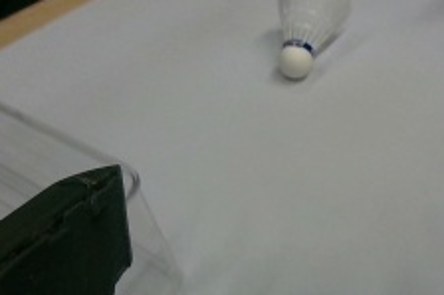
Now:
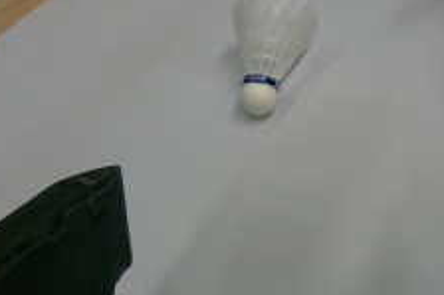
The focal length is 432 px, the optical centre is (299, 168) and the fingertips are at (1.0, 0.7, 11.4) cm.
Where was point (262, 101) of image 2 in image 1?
[299, 65]
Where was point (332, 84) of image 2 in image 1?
[361, 60]
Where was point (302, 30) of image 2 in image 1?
[338, 9]
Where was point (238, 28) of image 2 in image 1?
[282, 6]
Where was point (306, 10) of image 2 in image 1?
out of view
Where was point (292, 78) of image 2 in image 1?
[326, 53]
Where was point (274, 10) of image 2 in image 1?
out of view
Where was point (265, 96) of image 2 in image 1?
[302, 60]
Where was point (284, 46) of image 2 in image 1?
[322, 19]
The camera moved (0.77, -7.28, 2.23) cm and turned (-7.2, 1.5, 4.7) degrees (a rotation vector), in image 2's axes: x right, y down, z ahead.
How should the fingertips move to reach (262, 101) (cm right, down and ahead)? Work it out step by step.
In image 1: (299, 65)
Lens distortion: small
Corrected for the turn = (299, 65) rotated by (7.2, -1.5, -4.7) degrees = (276, 6)
Disparity in y = 6 - 101 = -95 px
Pixels from centre = 6 - 168 = -162 px
Depth = (focal length × move down - pixels from centre × move ahead) / disparity = (432 × (-7.28) - (-162) × 2.23) / (-95) = (-3144.96 - (-361.26)) / (-95) = -2783.7 / (-95) = 29.3 cm
Right of the camera = (x - centre x) × depth / focal length = (262 - 299) × 29.3 / 432 = -2.5 cm
Down from the camera = (y - centre y) × depth / focal length = (101 - 168) × 29.3 / 432 = -4.5 cm
Offset = (right, down, depth) - fingertips = (-2.5, -4.5, 29.3) - (1.0, 0.7, 11.4) = (-3.5, -5.2, 17.9) cm
Between the fingers? no
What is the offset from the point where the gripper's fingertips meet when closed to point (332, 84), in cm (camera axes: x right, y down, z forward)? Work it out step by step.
In image 1: (361, 60)
Lens distortion: small
Corrected for the turn = (361, 60) rotated by (7.2, -1.5, -4.7) degrees = (340, -4)
Disparity in y = -4 - 84 = -88 px
Pixels from centre = -4 - 168 = -172 px
Depth = (focal length × move down - pixels from centre × move ahead) / disparity = (432 × (-7.28) - (-172) × 2.23) / (-88) = (-3144.96 - (-383.56)) / (-88) = -2761.4 / (-88) = 31.4 cm
Right of the camera = (x - centre x) × depth / focal length = (332 - 299) × 31.4 / 432 = 2.4 cm
Down from the camera = (y - centre y) × depth / focal length = (84 - 168) × 31.4 / 432 = -6.1 cm
Offset = (right, down, depth) - fingertips = (2.4, -6.1, 31.4) - (1.0, 0.7, 11.4) = (1.4, -6.8, 20.0) cm
Between the fingers? no
